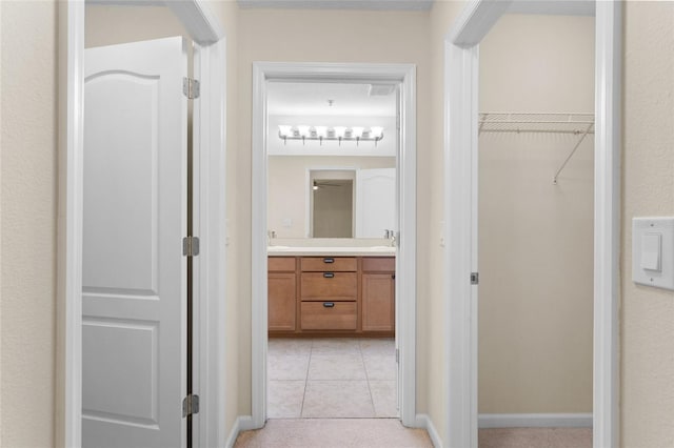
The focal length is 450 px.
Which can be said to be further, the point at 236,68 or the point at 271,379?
the point at 271,379

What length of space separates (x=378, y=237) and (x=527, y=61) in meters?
2.39

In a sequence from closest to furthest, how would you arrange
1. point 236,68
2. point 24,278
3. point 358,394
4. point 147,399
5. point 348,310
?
point 24,278 < point 147,399 < point 236,68 < point 358,394 < point 348,310

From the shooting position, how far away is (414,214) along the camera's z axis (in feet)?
8.30

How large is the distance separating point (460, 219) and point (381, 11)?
1325 millimetres

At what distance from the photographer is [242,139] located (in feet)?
8.19

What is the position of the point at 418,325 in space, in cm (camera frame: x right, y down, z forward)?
(46, 57, 255)

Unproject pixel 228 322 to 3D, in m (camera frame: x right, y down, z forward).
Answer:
(-0.54, 0.48, 2.23)

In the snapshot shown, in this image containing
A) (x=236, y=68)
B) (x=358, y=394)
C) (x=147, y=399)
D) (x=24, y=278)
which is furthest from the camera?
(x=358, y=394)

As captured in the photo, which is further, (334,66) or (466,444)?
(334,66)

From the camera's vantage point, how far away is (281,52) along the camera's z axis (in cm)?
253

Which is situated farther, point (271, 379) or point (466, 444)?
point (271, 379)

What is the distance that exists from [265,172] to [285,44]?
0.73 metres

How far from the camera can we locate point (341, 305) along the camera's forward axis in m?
4.25

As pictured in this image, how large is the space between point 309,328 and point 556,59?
296cm

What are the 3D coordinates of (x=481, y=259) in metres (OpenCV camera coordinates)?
(0.82, 0.20, 2.56)

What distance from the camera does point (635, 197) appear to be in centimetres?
80

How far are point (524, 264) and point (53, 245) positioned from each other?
2.35 meters

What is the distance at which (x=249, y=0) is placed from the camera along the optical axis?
2.46 metres

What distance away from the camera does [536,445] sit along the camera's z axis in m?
2.38

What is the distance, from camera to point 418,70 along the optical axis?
2541mm

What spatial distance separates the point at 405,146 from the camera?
2.52m

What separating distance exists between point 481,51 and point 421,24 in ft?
1.20
